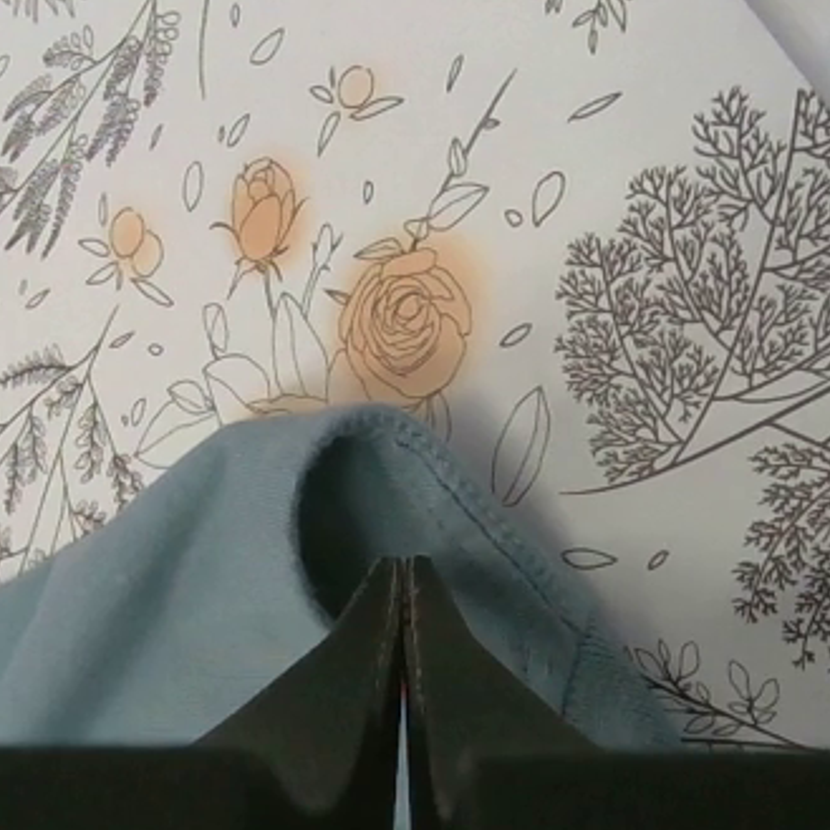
Determine the left-right offset of the blue cloth near (x=155, y=624) from the fingertips.
4.6 centimetres to the left.

distance from camera to the blue cloth near (x=155, y=624)?
About 18.1 centimetres.

